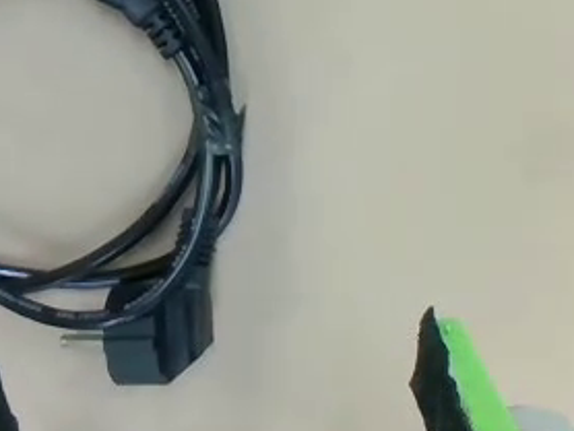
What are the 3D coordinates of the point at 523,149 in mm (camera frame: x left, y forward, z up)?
(-94, 286, 25)

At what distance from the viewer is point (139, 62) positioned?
0.26 metres

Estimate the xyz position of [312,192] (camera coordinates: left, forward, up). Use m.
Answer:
(-0.010, 0.280, 0.008)

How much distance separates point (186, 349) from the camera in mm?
262

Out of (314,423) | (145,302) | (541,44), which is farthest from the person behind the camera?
(314,423)

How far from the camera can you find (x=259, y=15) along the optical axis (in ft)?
0.86

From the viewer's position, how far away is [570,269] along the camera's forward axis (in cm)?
30.1

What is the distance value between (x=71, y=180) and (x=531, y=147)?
0.18 metres

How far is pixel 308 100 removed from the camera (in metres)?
0.27

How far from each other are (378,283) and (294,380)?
52 mm

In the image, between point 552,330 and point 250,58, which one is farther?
point 552,330

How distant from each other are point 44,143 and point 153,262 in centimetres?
6.0

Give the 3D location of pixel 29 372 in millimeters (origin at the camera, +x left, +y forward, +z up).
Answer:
(103, 286, -64)

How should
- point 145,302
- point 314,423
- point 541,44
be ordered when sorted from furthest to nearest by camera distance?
point 314,423 > point 541,44 > point 145,302

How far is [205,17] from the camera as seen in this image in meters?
0.25

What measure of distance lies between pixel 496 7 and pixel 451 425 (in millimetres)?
193

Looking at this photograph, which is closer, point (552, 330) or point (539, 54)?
point (539, 54)

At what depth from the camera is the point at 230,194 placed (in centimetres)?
26.5

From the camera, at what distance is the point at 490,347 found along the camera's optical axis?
0.30 meters

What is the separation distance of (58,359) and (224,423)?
0.236ft

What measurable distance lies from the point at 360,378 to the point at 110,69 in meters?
0.16

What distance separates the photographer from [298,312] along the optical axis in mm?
291

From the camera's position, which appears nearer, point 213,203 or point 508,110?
point 213,203
